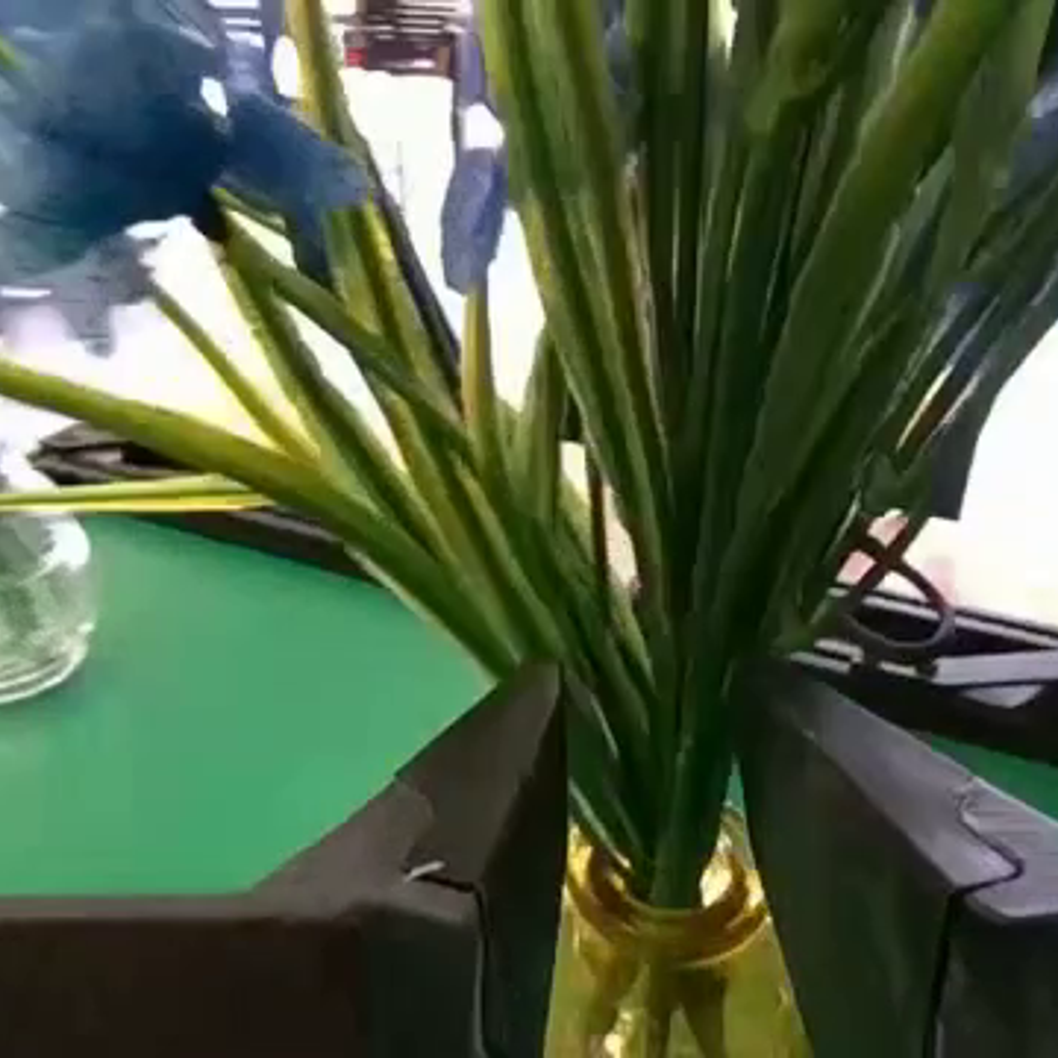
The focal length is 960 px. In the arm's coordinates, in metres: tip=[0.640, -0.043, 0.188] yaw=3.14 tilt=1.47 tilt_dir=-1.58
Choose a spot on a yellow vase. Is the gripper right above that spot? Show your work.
Yellow vase: pixel (668, 974)
Going straight down, the gripper lands at: (653, 703)
Offset right in the image ≈ 0.006 m
Offset up in the image ≈ -0.002 m
Image right, in the arm's axes = (cos(yaw), sin(yaw)) = (cos(3.14), sin(3.14)) = (-1.000, 0.002)
Image up, in the arm's axes = (-sin(yaw), cos(yaw)) = (-0.002, -1.000)
Move = offset right × image right + offset up × image up = 0.006 × (-1.000, 0.002) + (-0.002) × (-0.002, -1.000) = (-0.006, 0.002) m
Goal = tip + move = (0.640, -0.043) + (-0.006, 0.002) = (0.634, -0.041) m
Length of the move = √((-0.006)² + 0.002²) = 0.006 m
Lined up (within 0.02 m)? 0.006 < 0.02, so yes
